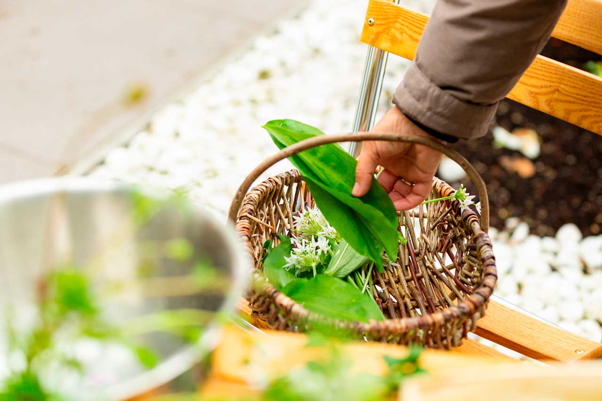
[request] Does the woven willow basket at (408, 288) measure less than 0.2 m from side to side? True or false?
[reply] false
[request] What depth does the camera see the woven willow basket at (408, 288) at?
[reply] 1.084 m
[request] Ignore everything else; how wide is the bunch of green leaves at (337, 194)?
[reply] 0.073 m
[request] Camera-to-basket rim range?
[reply] 0.847 m
[request] How far into the scene is the bunch of green leaves at (337, 194), counting from the camera?
[reply] 1.026 m
[request] how far away is the sleeve cuff from the camera in this shot
[reply] 0.967 m
